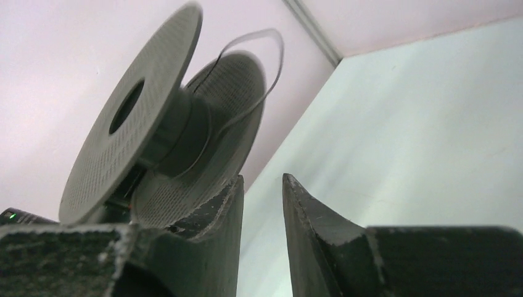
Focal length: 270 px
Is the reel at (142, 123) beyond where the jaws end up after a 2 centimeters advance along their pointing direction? yes
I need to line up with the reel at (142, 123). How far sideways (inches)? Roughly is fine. 3 inches left
